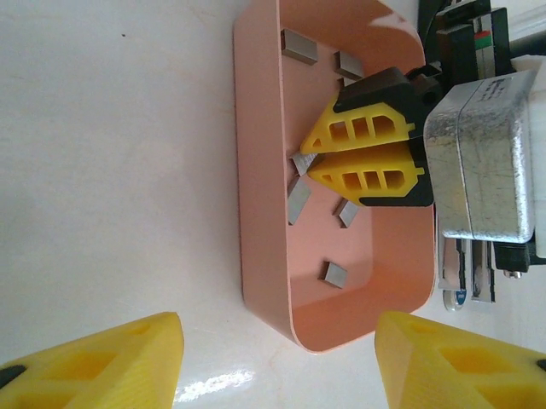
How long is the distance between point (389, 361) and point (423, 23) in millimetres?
323

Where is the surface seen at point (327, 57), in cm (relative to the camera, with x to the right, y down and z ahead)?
(3.5, -9.7, 22.1)

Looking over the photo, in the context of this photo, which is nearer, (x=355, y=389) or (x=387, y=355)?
(x=387, y=355)

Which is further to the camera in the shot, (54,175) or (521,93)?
(54,175)

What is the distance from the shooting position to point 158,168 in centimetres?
14.8

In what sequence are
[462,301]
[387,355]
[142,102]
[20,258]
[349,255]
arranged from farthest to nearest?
[462,301] → [349,255] → [142,102] → [20,258] → [387,355]

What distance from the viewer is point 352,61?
23.1 cm

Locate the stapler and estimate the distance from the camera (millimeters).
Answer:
(483,277), 315 millimeters

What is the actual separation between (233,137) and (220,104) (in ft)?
0.058

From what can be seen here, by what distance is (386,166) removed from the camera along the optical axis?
0.166 metres

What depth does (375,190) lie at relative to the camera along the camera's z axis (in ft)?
0.584

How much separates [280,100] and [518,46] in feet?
0.342

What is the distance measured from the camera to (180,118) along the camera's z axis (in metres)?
0.155

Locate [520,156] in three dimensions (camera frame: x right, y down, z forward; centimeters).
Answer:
(6.2, -1.2, 8.3)

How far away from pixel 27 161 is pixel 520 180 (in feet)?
0.507

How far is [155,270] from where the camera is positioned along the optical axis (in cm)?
14.6

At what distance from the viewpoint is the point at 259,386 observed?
180 millimetres

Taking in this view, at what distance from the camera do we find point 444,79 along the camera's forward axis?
14.4 centimetres

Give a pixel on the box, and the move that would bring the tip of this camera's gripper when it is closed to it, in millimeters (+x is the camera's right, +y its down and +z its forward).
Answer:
(260, 214), offset (-7, -30, 59)
